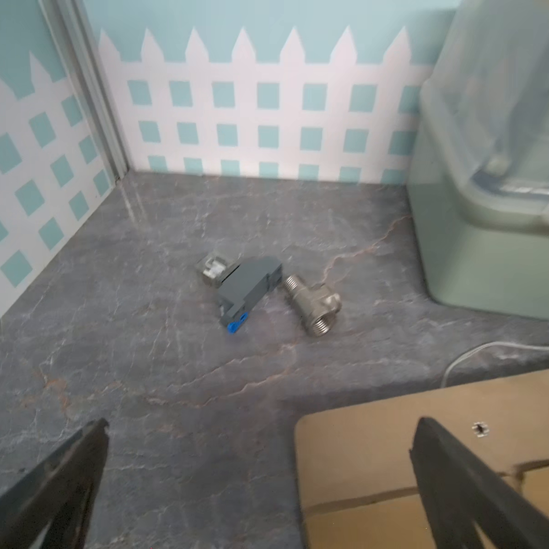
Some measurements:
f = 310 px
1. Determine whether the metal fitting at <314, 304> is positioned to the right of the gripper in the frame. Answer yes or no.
yes
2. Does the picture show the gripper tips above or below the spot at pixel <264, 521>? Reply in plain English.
The gripper tips appear above the spot at pixel <264, 521> in the picture.
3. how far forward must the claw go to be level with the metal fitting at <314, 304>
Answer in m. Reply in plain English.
Ignoring sideways offset, the metal fitting at <314, 304> is ahead of the fingertips along the gripper's pointing direction by 0.145 m.
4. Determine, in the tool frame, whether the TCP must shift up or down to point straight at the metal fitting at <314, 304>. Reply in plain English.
In the gripper's own frame, the vertical direction toward the metal fitting at <314, 304> is down.
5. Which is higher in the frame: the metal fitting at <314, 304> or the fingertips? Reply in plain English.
The metal fitting at <314, 304> is higher in the frame.
